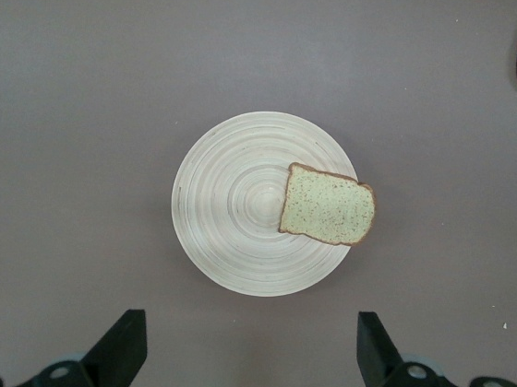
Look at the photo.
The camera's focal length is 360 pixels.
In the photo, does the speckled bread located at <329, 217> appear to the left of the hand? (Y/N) N
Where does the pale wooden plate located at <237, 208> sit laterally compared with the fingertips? 5.4 cm to the left
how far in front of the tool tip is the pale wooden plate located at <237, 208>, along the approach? About 42.7 cm
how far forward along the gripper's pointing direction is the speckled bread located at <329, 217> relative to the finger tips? About 39.0 cm
